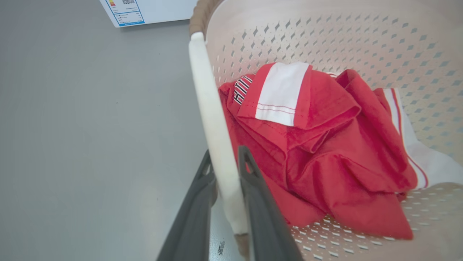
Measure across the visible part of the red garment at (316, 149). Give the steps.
Real span ~ 14.8 cm
Opposite edges: (311, 223), (323, 72)
Span in pixels = sqrt((323 - 311)**2 + (223 - 72)**2) = 151 px
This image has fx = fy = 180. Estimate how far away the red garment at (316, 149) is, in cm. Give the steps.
Depth = focal length * real span / span in pixels = 180 * 14.8 / 151 = 17.6 cm
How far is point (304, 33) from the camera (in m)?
0.192
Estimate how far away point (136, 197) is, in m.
0.216
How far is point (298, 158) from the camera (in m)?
0.173
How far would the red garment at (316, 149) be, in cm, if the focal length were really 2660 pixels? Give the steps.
Depth = focal length * real span / span in pixels = 2660 * 14.8 / 151 = 260.7 cm
